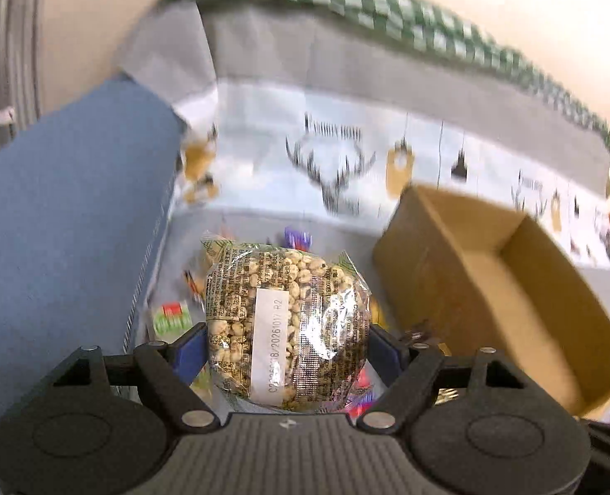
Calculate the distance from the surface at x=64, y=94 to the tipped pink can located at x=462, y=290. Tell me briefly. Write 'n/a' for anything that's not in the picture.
n/a

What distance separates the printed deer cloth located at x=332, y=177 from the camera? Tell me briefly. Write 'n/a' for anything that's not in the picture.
Its depth is about 58.8 cm.

